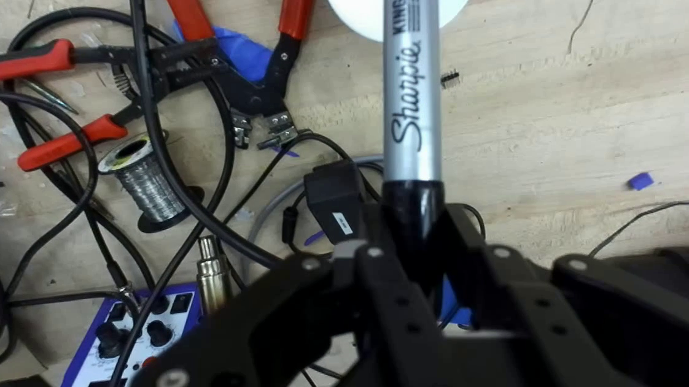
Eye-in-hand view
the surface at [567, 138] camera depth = 34.7 cm
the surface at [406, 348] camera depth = 8.3 cm
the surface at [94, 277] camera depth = 41.2 cm
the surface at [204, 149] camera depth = 34.1 cm
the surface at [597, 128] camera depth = 34.2 cm
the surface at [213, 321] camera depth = 9.6 cm
